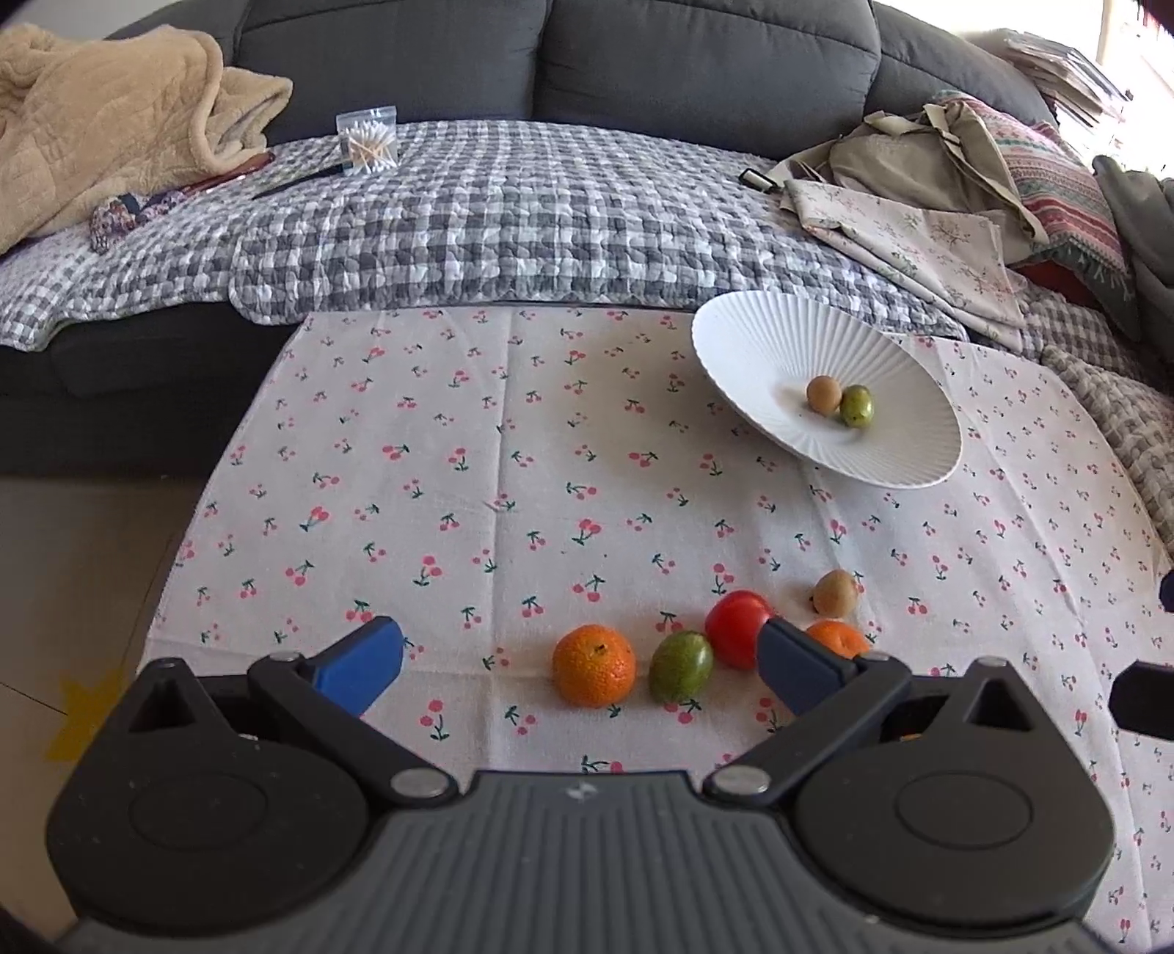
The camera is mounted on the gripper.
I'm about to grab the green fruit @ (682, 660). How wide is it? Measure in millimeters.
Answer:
28
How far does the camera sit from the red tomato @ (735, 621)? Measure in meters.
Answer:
0.240
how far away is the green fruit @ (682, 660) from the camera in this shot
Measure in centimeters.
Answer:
23.1
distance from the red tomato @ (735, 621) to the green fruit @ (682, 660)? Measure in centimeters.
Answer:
3.2
